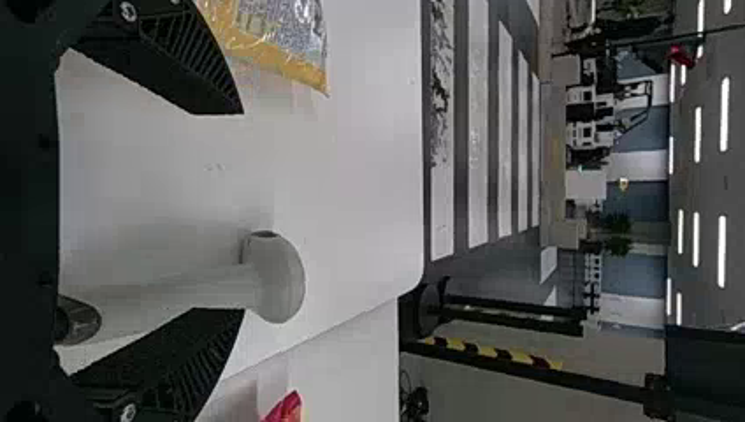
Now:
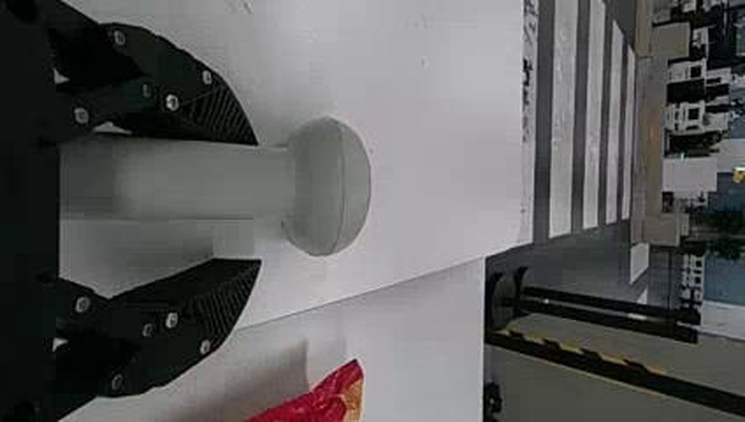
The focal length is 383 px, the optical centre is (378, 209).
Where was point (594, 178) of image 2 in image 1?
[507, 191]
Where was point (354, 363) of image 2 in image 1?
[294, 393]
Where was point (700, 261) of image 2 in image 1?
[597, 258]
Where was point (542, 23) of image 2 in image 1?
[457, 56]
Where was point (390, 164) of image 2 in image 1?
[319, 243]
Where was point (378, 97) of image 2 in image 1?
[309, 196]
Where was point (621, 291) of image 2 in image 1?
[533, 290]
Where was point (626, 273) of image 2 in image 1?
[537, 274]
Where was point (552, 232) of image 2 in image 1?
[471, 243]
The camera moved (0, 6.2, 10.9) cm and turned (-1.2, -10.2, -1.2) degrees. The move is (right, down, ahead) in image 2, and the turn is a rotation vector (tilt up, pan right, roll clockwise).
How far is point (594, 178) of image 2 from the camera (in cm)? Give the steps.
Match in image 1: (507, 191)
Lens distortion: small
Without the rotation = (507, 191) rotated by (1.2, 10.2, 1.2) degrees = (589, 185)
Parallax in y = 185 - 178 = 7 px, too small to triangulate
Estimated depth ≈ 378.3 cm
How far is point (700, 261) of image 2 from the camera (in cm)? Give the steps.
Match in image 1: (597, 258)
Lens distortion: small
Without the rotation = (597, 258) rotated by (1.2, 10.2, 1.2) degrees = (697, 262)
Parallax in x = 697 - 700 = -3 px, too small to triangulate
Estimated depth ≈ 1150.2 cm
